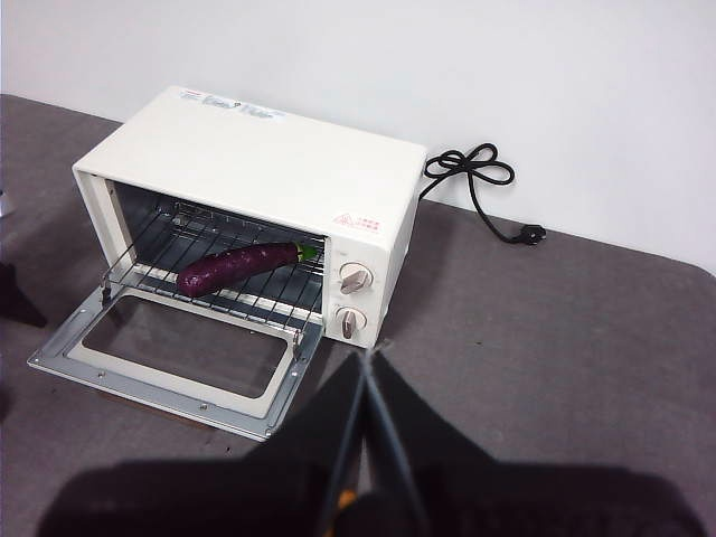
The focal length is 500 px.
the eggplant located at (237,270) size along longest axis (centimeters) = 17.7
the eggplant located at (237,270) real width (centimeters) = 3.7
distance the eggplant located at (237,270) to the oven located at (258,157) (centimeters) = 13.6
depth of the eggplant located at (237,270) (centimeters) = 59.3
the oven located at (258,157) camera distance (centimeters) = 59.7
